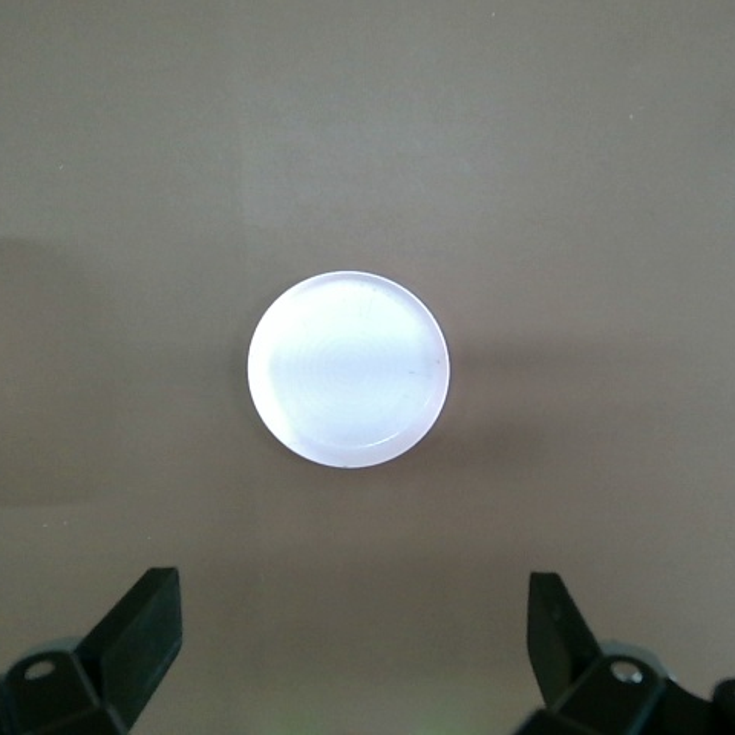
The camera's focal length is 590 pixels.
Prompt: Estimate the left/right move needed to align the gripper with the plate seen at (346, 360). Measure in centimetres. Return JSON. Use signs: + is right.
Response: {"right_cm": -4}

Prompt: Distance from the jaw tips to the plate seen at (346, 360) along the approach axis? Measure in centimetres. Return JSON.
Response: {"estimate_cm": 40}

